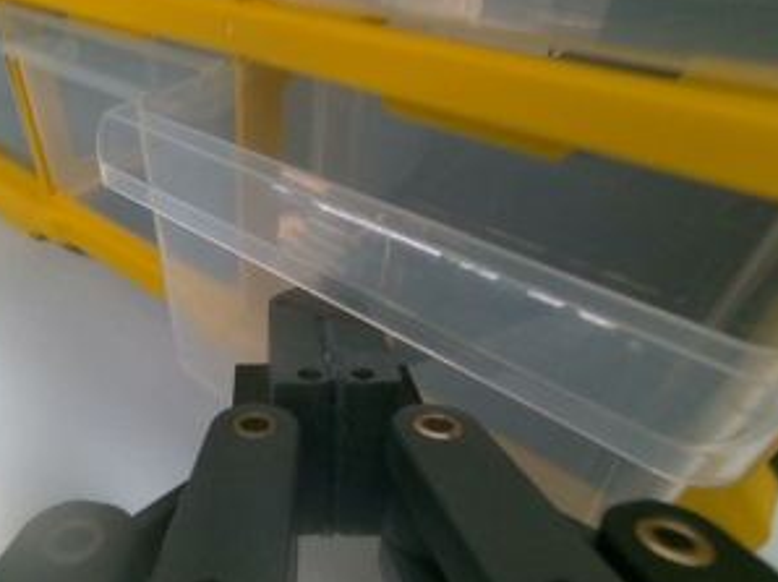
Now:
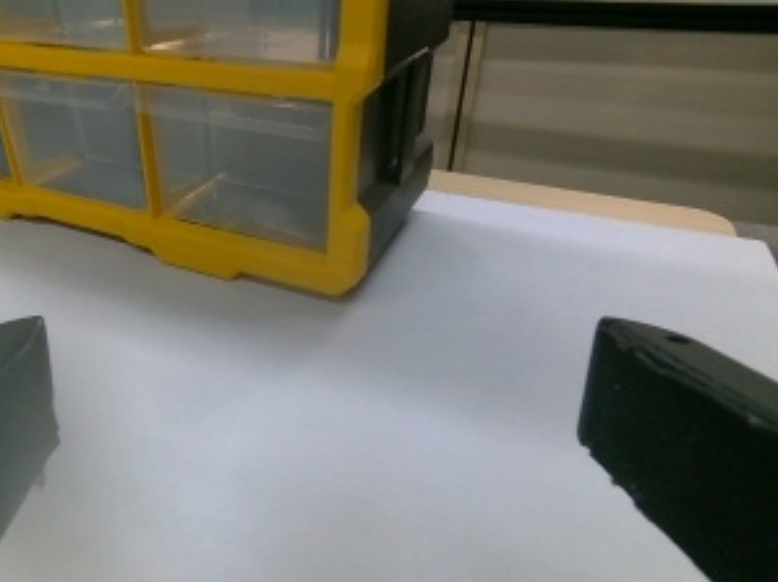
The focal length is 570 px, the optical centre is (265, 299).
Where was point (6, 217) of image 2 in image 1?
[33, 236]
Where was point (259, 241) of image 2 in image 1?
hidden
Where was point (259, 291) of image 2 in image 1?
hidden
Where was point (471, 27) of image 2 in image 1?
out of view
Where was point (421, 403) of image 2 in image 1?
out of view
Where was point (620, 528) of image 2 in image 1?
out of view
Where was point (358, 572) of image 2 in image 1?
out of view
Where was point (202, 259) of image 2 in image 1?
hidden
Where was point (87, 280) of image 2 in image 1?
[123, 402]
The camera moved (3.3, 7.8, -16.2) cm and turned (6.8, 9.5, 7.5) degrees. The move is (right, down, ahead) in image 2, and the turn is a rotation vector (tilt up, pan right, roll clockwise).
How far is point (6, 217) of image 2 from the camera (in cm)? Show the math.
Match in image 1: (33, 236)
Lens distortion: small
With the camera's turn undone = (33, 236) rotated by (-6.8, -9.5, -7.5) degrees = (-88, 341)
Parallax in y = 341 - 217 = 124 px
Pixels from centre = 341 - 299 = 42 px
Depth = (focal length × move down - pixels from centre × move ahead) / parallax = (570 × 7.8 - 42 × (-16.2)) / 124 = (4446 - (-680.4)) / 124 = 5126.4 / 124 = 41.3 cm
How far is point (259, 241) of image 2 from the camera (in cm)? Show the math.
Match in image 1: hidden, so can't triangulate
Estimated depth ≈ 32.6 cm
